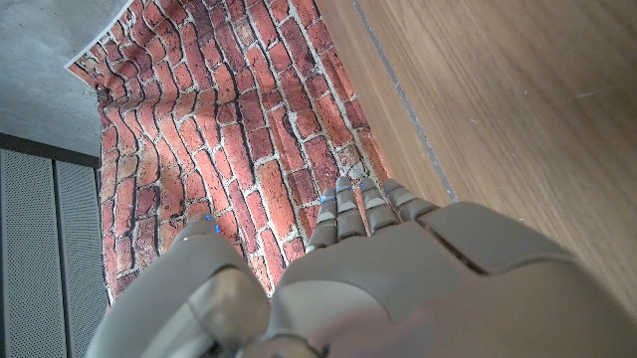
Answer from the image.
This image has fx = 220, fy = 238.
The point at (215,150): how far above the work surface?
16.4 inches.

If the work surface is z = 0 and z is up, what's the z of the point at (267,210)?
12.1 inches.

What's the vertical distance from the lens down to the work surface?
4.8 inches.

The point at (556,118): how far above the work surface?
0.0 inches.

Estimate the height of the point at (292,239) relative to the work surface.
10.6 inches.

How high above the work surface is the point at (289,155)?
8.6 inches.

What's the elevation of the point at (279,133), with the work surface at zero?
8.9 inches.

